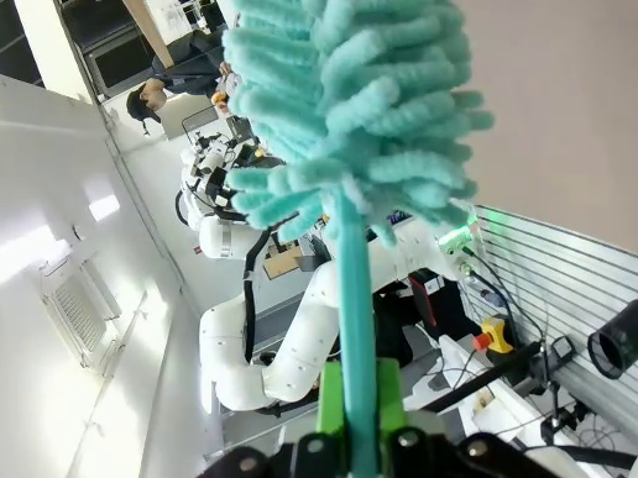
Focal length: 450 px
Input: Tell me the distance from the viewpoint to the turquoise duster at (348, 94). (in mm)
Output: Depth: 117mm.
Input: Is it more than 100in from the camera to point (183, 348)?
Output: yep
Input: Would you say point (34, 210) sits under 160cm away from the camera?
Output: nope
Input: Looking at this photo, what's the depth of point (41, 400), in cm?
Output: I'd say 192.0cm.
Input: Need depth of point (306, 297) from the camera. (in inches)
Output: 40.4in or so.
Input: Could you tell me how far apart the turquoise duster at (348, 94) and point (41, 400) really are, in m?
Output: The distance is about 2.472m.
